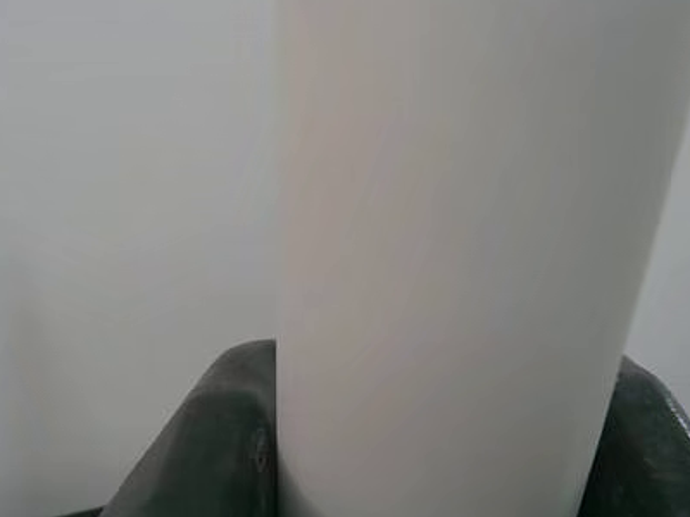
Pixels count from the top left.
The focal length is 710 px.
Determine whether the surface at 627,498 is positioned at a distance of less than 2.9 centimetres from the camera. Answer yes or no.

No

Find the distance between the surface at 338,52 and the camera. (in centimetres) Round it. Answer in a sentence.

From where the picture was taken, the surface at 338,52 is about 6 centimetres away.

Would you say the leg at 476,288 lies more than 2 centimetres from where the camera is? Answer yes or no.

Yes

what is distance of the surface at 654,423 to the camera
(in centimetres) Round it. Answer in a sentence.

The depth of the surface at 654,423 is 6 centimetres.

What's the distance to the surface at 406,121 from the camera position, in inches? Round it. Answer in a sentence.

The surface at 406,121 lies at roughly 2 inches from the camera.

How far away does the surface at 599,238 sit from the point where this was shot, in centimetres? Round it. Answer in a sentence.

The distance from the camera to the surface at 599,238 is 6 centimetres.

